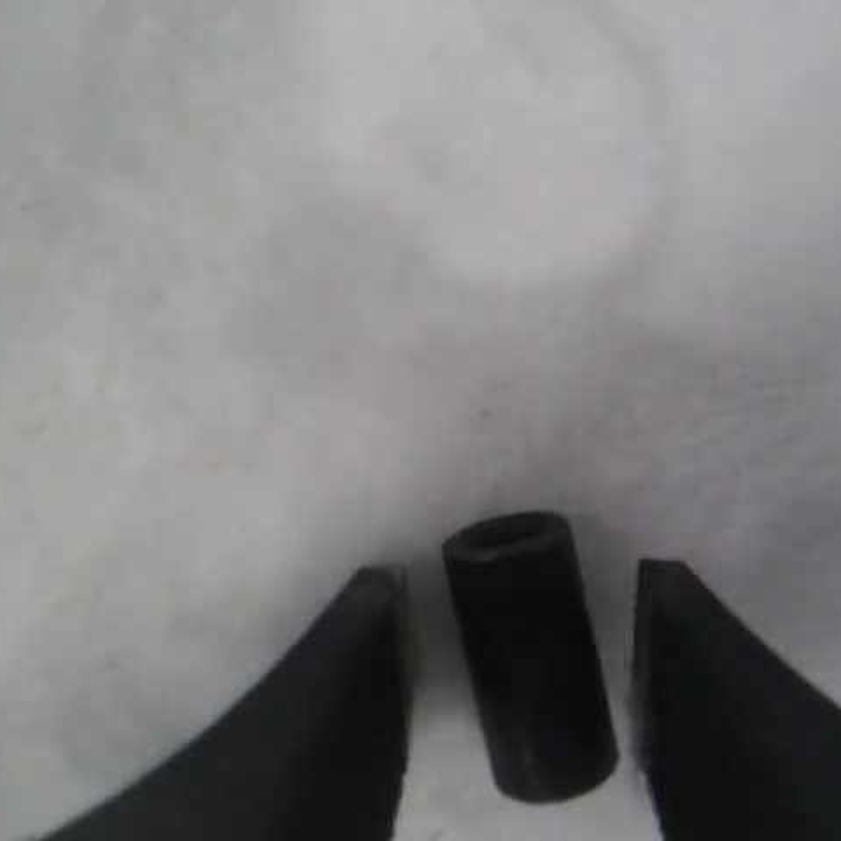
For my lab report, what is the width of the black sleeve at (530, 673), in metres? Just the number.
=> 0.018
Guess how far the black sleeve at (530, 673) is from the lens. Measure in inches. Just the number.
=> 4.5
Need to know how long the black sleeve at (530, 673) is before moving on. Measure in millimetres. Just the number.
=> 39
